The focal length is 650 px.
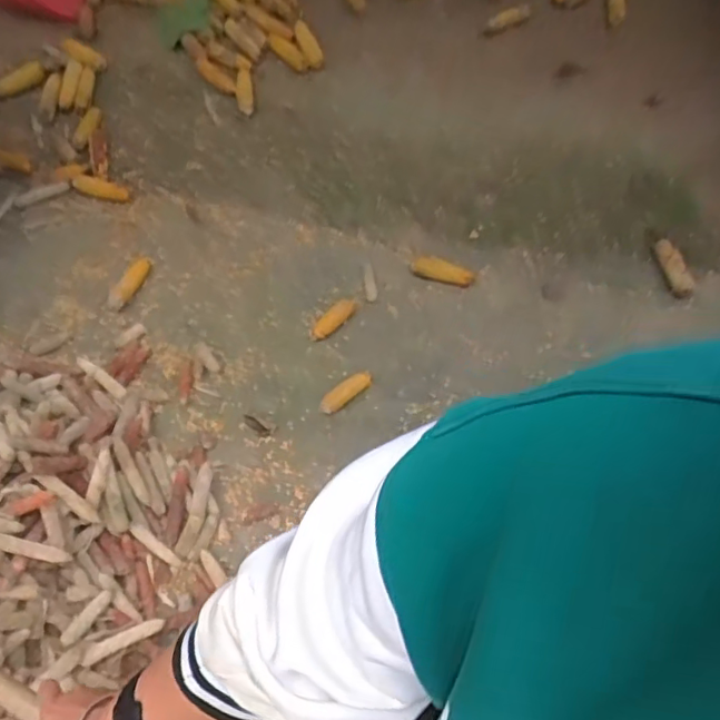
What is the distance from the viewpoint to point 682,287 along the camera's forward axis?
71.43 inches

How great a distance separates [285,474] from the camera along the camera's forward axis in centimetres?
143.8

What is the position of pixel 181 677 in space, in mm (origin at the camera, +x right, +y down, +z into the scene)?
(-116, 207, 390)

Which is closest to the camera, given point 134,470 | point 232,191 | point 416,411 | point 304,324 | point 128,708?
point 128,708

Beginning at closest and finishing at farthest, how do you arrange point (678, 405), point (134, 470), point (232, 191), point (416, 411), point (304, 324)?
point (678, 405) < point (134, 470) < point (416, 411) < point (304, 324) < point (232, 191)

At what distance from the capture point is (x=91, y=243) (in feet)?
5.610

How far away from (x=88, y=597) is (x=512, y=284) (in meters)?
1.290

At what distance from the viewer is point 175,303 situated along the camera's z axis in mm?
1647

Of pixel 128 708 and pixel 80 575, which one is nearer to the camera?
pixel 128 708

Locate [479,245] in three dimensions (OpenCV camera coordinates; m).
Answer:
(0.299, -0.291, 1.849)

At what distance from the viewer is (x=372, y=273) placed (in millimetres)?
1760

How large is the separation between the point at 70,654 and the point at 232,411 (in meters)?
0.645

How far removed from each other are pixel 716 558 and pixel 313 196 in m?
1.720

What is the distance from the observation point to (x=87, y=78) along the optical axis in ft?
6.125

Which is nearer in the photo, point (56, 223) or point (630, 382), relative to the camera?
point (630, 382)

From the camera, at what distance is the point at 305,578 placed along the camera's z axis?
0.326m

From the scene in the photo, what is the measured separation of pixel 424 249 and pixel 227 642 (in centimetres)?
153.2

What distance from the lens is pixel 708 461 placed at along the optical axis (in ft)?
0.661

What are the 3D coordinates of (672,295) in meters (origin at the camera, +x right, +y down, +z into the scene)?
(0.763, -0.146, 1.801)

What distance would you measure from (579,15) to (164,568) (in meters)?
1.918

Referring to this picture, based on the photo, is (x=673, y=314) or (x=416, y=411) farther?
(x=673, y=314)

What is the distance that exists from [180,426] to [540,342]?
2.955 ft

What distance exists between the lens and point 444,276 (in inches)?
70.65
